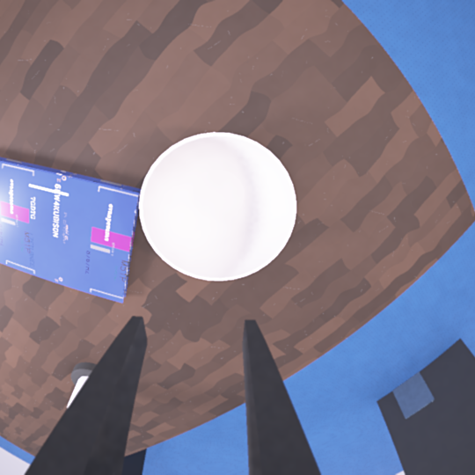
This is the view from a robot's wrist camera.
Input: Looking at the image, how far left or right of the fingertips is the bowl at pixel column 217, row 206? Roughly is fine.
Output: Right 8 mm.
Input: What is the projected distance from the fingertips to pixel column 286, row 277 along the approach direction?
(A) 578 mm
(B) 136 mm
(C) 220 mm
(D) 357 mm
Output: (C) 220 mm
Input: Determine if the book at pixel column 61, row 225 is positioned left of the end effector.
(A) No
(B) Yes
Output: (B) Yes
Input: gripper pushed 300 mm where it points... still short of pixel column 182, row 393?
(A) No
(B) Yes
Output: (A) No
Input: Should you shift left or right to be lined up with pixel column 286, row 277?
(A) right
(B) left
Output: (A) right
Input: Before grasping, in my camera's picture, do I need to go up or down to point straight at pixel column 182, row 393?
(A) up
(B) down
Output: (B) down
Input: do i go right to grab pixel column 182, row 393?
(A) Yes
(B) No
Output: (B) No
